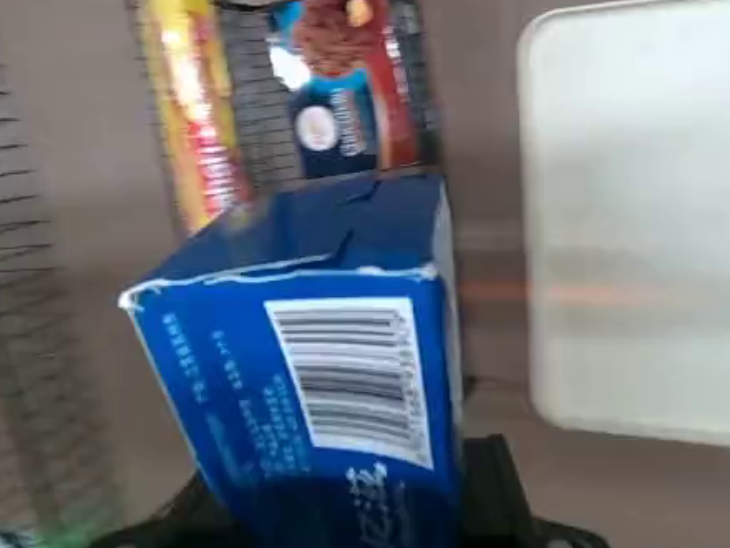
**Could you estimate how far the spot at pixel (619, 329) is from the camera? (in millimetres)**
565

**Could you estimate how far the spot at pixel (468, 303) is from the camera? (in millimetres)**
626

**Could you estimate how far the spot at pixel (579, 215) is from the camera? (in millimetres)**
554

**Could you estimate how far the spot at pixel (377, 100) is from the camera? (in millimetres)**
545

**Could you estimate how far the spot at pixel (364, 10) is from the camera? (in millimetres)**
527

